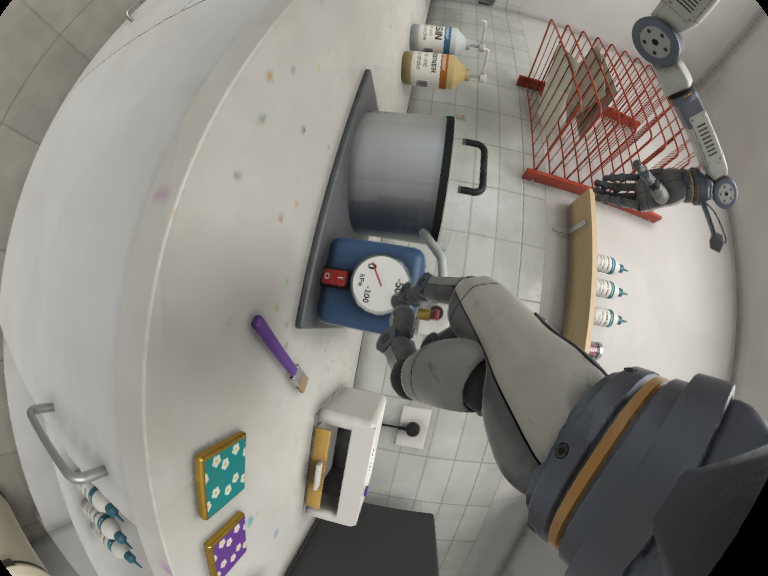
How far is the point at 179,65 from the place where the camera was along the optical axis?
15.9cm

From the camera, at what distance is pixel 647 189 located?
1.062ft

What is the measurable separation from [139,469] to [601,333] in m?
0.937

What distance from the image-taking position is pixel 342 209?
339 mm

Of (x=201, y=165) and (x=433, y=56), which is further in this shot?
(x=433, y=56)

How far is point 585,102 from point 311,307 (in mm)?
847

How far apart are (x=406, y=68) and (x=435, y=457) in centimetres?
99.2

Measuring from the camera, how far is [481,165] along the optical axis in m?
0.339

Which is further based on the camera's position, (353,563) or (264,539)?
(353,563)

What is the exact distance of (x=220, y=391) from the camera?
163mm

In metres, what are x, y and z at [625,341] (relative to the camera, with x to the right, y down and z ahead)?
(0.727, 0.161, 0.626)

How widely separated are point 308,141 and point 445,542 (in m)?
1.006

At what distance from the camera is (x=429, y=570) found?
33.5 centimetres

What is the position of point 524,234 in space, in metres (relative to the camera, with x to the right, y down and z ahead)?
(0.382, -0.145, 0.697)

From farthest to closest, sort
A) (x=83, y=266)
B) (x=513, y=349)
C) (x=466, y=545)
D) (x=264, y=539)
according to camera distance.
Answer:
(x=466, y=545) → (x=264, y=539) → (x=83, y=266) → (x=513, y=349)

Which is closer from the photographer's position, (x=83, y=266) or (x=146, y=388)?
(x=146, y=388)

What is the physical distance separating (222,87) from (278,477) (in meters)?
0.375

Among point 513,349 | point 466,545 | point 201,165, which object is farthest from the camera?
point 466,545

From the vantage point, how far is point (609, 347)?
631 millimetres

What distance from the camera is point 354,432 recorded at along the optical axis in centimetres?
38.2

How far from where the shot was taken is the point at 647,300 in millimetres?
630

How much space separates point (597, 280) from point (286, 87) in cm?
74.1

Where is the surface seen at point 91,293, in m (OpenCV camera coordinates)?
(-0.223, 0.004, 0.134)
